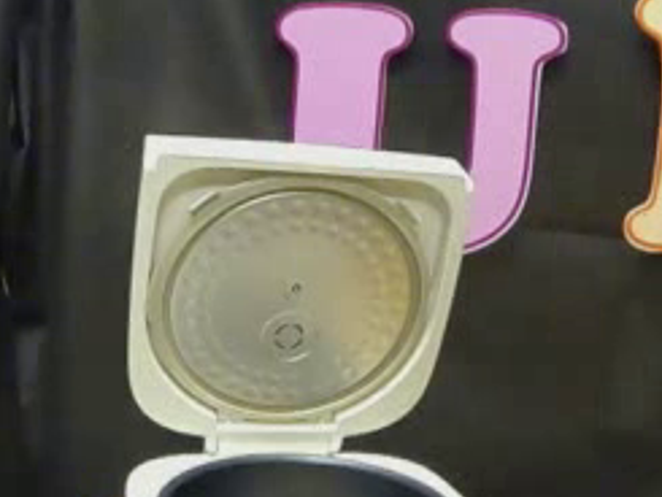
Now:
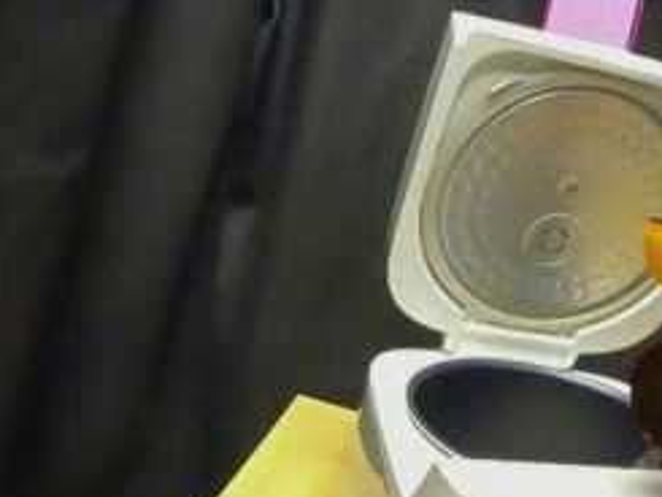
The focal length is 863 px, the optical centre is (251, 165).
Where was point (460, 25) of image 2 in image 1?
[152, 149]
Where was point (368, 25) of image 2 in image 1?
[116, 140]
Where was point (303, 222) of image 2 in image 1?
[86, 337]
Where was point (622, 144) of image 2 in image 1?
[338, 238]
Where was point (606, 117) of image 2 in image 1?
[315, 215]
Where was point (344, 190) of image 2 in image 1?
[118, 299]
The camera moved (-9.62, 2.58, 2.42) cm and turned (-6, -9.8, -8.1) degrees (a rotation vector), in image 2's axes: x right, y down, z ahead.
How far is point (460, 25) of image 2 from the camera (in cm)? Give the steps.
Match in image 1: (152, 149)
Lens distortion: too large to triangulate
Depth ~ 53.2 cm
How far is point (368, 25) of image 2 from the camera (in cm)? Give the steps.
Match in image 1: (116, 140)
Lens distortion: too large to triangulate
Depth ~ 87.6 cm
